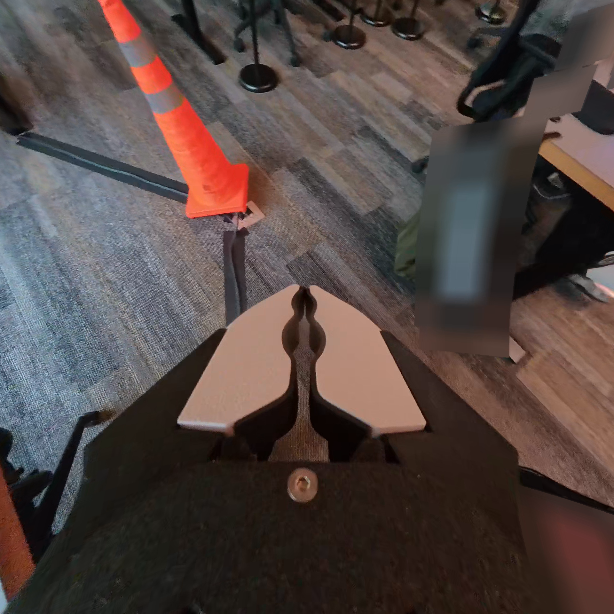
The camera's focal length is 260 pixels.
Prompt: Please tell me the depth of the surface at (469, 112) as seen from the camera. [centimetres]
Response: 115.1cm

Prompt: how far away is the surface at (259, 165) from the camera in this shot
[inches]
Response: 55.9in

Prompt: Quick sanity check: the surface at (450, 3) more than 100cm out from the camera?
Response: Yes

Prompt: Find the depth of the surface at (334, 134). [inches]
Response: 60.6in

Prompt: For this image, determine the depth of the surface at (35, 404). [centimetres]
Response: 97.4cm

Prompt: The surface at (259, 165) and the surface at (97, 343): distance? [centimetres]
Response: 116.2cm

